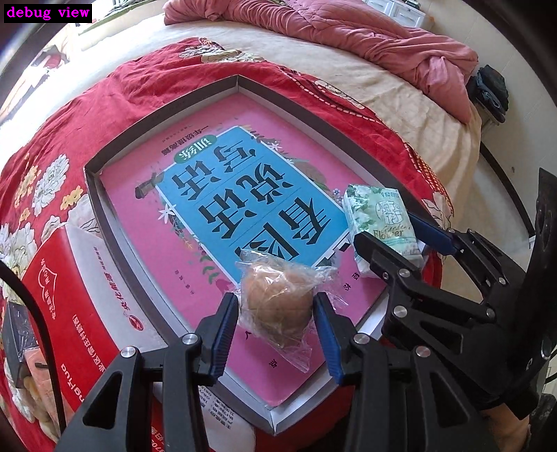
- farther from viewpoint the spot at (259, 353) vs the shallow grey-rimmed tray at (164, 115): The shallow grey-rimmed tray at (164, 115).
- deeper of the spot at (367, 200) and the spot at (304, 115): The spot at (304, 115).
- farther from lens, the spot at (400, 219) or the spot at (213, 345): The spot at (400, 219).
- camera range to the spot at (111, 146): 6.6 inches.
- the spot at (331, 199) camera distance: 7.6 inches.
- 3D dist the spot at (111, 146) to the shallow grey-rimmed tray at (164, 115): 2.8 inches.
